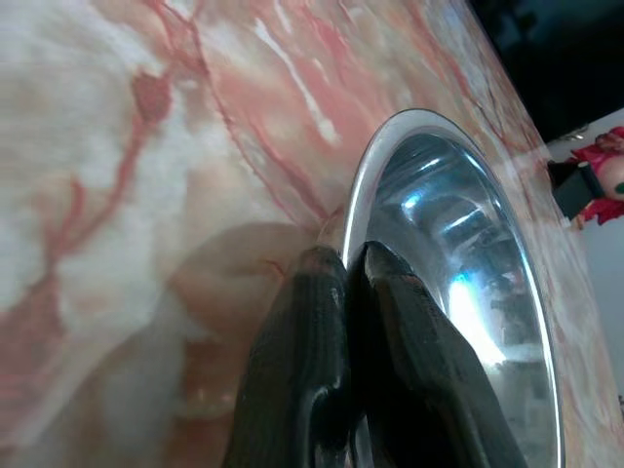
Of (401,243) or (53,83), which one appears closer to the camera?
(53,83)

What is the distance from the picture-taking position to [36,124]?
0.10 meters

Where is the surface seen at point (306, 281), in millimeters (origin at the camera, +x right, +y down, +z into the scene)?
(-2, 8, 73)

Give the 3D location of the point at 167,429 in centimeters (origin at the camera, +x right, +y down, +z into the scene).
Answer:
(-3.7, 4.9, 9.9)

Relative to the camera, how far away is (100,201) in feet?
0.36

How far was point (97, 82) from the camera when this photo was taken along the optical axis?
12.1 centimetres

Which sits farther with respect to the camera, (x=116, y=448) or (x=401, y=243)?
(x=401, y=243)

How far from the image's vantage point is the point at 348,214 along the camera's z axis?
9.5cm

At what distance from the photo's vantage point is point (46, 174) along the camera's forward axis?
10.2 centimetres

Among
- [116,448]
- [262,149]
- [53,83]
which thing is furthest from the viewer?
[262,149]

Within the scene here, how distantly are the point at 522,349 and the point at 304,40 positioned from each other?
0.20m

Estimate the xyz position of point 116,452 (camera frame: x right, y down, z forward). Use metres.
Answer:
(-0.046, 0.050, 0.090)

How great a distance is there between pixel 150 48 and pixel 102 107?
0.118 ft

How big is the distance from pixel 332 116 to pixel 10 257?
156 mm

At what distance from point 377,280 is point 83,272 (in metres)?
0.07

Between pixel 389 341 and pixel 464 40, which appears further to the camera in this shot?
pixel 464 40

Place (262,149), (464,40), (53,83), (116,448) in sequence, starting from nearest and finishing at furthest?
(116,448)
(53,83)
(262,149)
(464,40)

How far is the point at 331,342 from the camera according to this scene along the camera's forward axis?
6.2cm

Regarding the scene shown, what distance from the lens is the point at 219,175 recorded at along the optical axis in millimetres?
142

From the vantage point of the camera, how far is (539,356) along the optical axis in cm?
18.8

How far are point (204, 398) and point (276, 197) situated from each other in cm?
7.9

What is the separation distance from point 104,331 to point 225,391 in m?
0.04

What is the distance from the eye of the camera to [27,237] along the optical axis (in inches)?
3.69
